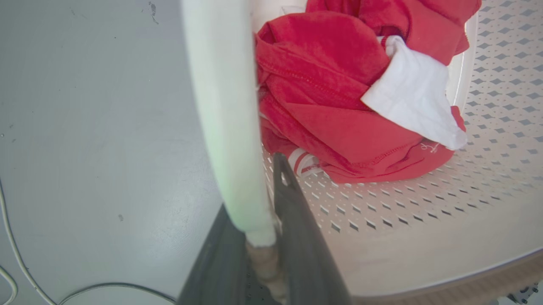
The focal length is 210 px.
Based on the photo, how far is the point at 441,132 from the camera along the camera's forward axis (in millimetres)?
214

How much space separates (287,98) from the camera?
0.217m

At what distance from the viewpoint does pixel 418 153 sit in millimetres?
228

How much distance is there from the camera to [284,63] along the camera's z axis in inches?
7.97

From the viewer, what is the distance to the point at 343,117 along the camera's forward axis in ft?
0.644

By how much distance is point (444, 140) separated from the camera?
8.59 inches

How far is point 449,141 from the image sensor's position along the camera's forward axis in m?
0.219

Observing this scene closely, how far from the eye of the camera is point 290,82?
0.212m
